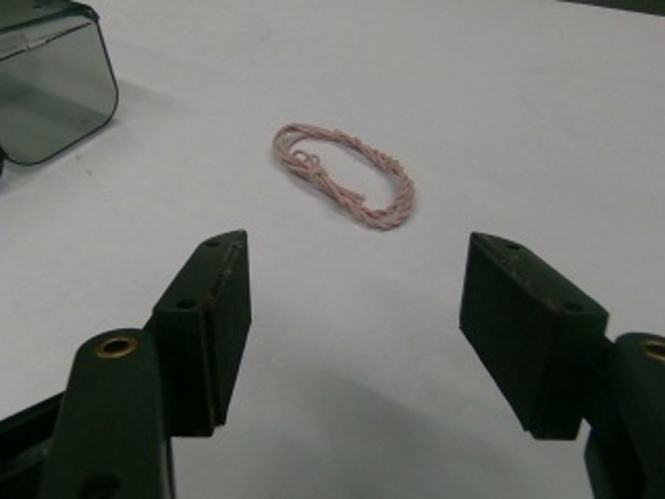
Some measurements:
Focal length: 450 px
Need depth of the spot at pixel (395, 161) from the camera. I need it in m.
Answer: It's roughly 0.196 meters from the lens.
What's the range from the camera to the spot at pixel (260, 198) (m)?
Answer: Roughly 0.177 meters.
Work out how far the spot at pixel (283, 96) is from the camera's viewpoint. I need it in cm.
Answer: It's roughly 23.5 centimeters from the lens.
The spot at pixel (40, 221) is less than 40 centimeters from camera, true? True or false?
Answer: True
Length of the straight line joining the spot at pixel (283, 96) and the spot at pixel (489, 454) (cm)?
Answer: About 19.0 centimeters, straight-line.
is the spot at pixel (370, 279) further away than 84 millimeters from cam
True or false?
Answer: True
